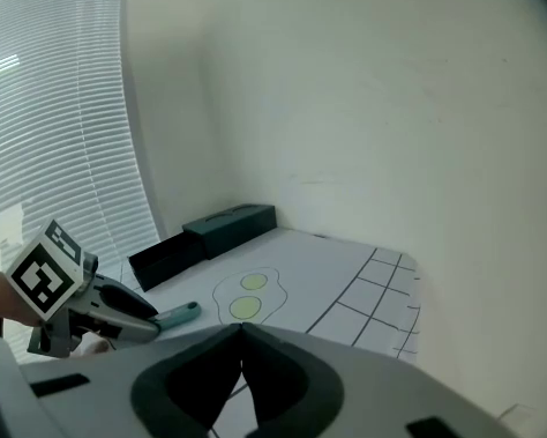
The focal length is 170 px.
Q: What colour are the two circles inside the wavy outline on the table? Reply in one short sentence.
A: The two circles are yellow-green.
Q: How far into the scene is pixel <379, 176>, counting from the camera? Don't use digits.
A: thirty centimetres
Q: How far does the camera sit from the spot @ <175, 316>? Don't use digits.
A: nineteen centimetres
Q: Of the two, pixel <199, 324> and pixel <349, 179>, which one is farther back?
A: pixel <349, 179>
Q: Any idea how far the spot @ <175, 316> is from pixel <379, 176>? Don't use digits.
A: forty-one centimetres
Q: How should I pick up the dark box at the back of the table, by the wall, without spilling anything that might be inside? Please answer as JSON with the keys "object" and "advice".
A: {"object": "dark box by the wall", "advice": "Part of it is open, so close it first if it slides or folds shut, then support it from underneath and keep it level."}
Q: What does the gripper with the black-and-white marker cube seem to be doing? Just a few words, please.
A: Handling a small tool-like object
